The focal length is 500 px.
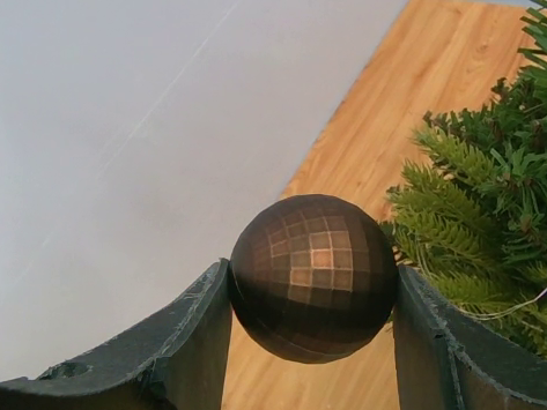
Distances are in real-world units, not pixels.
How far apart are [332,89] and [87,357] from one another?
649 mm

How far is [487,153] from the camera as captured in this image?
17.9 cm

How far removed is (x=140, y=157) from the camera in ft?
1.627

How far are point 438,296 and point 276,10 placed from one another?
51.7cm

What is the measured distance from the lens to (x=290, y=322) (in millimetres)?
125

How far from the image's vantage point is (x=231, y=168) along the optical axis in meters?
0.593

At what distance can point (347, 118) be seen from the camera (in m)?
0.699

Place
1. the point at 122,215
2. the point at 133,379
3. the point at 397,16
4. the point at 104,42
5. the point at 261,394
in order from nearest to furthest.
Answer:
the point at 133,379, the point at 104,42, the point at 122,215, the point at 261,394, the point at 397,16

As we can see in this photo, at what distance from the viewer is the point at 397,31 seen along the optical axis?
0.749m

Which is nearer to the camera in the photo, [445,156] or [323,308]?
[323,308]

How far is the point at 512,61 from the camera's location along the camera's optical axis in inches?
24.94

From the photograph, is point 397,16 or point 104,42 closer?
point 104,42

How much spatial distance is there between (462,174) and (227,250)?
0.480 metres

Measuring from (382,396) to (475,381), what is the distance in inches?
18.22

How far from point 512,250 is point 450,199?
0.029 m

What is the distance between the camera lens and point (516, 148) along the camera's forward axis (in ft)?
0.572

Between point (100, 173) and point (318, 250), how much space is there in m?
0.384

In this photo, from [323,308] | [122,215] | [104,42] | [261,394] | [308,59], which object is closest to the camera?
[323,308]

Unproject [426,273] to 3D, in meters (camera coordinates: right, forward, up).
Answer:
(0.060, 0.191, -0.027)

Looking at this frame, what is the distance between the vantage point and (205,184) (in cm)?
56.8

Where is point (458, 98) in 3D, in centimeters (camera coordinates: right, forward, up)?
(24.3, 63.9, 14.0)

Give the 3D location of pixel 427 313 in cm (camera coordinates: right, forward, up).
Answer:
(3.2, 10.2, -2.3)

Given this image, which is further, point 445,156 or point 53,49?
point 53,49
